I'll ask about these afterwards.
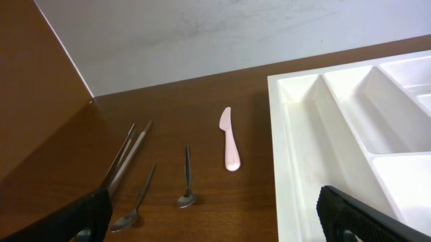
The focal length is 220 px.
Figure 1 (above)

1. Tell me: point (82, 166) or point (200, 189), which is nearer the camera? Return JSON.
{"result": "point (200, 189)"}
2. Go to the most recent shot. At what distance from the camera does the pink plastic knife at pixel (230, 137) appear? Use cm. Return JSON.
{"result_cm": 36.2}
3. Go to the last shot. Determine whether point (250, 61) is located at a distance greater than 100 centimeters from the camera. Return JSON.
{"result": false}
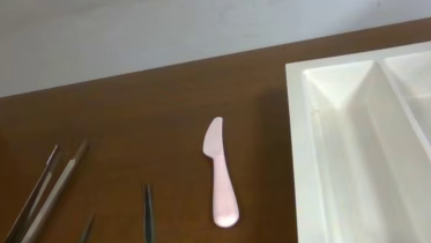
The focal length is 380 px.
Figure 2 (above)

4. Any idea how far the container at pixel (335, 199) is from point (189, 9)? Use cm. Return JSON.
{"result_cm": 37.4}
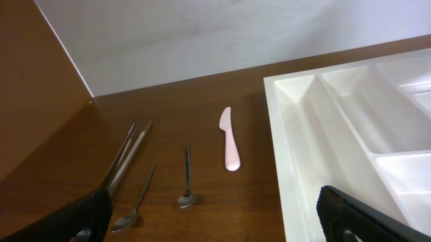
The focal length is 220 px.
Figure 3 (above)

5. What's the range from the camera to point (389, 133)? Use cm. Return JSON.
{"result_cm": 29.5}
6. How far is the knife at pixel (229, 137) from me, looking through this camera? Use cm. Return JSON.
{"result_cm": 36.3}
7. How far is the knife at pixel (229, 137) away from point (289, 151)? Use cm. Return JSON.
{"result_cm": 13.6}
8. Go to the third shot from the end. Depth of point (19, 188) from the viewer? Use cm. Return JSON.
{"result_cm": 40.8}
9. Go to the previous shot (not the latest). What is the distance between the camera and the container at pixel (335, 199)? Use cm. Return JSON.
{"result_cm": 30.5}
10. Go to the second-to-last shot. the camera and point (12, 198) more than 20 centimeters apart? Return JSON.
{"result": true}
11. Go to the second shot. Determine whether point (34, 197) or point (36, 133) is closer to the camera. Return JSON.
{"result": "point (34, 197)"}
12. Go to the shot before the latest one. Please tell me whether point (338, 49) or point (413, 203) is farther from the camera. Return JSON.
{"result": "point (338, 49)"}
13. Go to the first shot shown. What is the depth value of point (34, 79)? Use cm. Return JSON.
{"result_cm": 54.3}
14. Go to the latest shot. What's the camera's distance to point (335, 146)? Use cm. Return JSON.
{"result_cm": 28.6}
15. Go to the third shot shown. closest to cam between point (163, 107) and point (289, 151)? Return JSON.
{"result": "point (289, 151)"}
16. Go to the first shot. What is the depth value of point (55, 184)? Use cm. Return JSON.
{"result_cm": 38.7}
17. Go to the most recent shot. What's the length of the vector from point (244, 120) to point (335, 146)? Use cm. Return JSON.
{"result_cm": 15.9}
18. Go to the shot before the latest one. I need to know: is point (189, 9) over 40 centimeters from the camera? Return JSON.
{"result": true}
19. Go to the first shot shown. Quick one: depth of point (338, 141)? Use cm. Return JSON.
{"result_cm": 27.8}
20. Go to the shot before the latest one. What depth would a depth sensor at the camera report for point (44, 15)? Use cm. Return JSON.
{"result_cm": 59.6}
